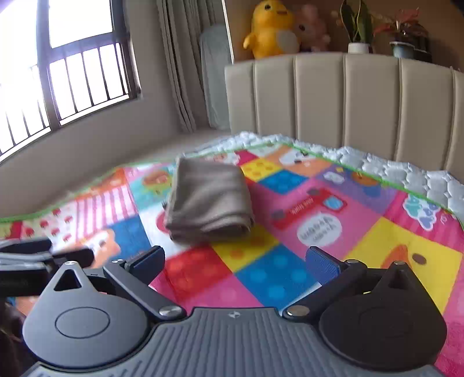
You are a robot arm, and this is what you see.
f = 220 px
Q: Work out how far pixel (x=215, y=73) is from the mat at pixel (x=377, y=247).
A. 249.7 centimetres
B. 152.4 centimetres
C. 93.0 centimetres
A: B
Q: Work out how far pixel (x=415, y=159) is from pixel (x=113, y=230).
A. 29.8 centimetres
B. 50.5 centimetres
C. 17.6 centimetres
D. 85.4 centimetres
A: D
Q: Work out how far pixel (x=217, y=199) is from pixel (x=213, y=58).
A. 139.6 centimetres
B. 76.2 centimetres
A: A
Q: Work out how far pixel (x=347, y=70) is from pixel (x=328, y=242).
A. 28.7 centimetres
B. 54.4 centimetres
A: B
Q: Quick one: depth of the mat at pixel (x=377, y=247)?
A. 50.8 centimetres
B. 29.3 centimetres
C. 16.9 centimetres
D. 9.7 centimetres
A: B
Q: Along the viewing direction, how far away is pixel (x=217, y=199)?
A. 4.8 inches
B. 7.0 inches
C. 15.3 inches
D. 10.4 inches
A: C
